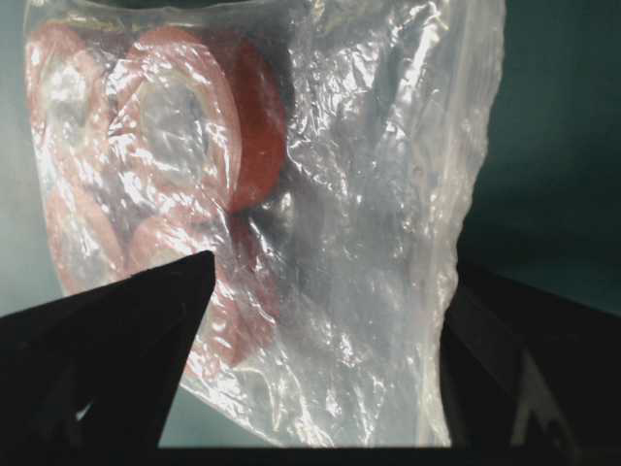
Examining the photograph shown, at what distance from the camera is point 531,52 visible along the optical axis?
0.130m

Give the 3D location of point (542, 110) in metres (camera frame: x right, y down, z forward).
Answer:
(0.049, -0.027, 0.132)

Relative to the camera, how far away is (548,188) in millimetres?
136

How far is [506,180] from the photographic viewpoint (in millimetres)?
141

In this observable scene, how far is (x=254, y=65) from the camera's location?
17.5 centimetres

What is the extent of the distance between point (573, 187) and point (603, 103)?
0.018 metres

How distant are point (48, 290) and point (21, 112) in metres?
0.096

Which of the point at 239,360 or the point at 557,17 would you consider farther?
the point at 239,360

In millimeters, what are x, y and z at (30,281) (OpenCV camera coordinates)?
(-157, 23, 359)

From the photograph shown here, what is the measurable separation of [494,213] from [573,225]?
0.018m

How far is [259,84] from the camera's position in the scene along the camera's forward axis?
0.575ft

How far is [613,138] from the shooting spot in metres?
0.124

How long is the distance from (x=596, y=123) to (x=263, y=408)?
129mm

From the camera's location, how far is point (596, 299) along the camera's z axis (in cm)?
13.5

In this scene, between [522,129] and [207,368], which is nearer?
[522,129]

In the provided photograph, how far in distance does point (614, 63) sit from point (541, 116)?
0.056 feet

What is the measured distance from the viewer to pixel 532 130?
0.442 ft

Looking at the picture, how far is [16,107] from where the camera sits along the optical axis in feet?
1.052

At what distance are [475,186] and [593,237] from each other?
0.028m

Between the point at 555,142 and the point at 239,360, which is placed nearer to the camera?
the point at 555,142

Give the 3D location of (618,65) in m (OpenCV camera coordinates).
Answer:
(0.059, -0.033, 0.120)
